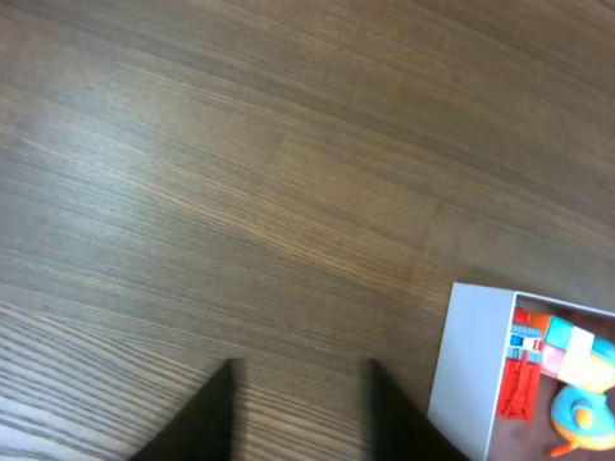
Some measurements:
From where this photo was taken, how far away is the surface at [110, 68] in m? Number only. 0.360
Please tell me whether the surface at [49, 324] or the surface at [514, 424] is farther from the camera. surface at [514, 424]
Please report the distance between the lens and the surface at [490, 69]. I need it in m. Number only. 0.426
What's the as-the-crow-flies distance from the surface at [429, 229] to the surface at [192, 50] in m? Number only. 0.276
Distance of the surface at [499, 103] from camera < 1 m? yes
